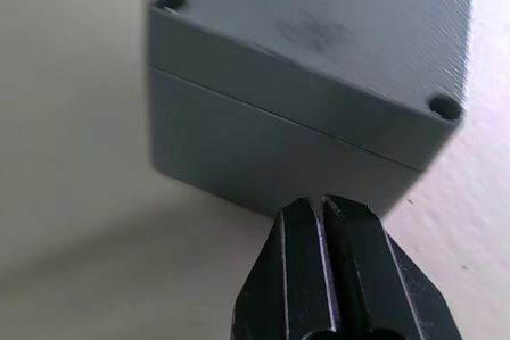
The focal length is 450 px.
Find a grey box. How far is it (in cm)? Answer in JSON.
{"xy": [307, 63], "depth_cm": 9.1}
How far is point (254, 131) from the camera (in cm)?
10.5
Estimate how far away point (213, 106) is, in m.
0.103
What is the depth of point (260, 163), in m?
0.112
